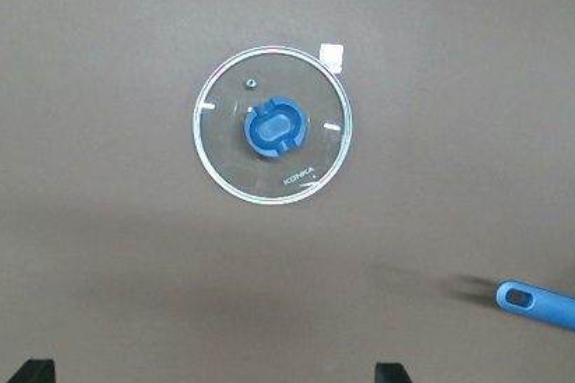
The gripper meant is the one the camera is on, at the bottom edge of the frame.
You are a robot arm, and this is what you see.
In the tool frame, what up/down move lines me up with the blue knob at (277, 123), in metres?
You'd move 0.073 metres up.
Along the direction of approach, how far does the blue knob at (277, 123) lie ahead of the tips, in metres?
About 0.381 metres along the axis.
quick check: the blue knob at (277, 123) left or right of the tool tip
The blue knob at (277, 123)? right.
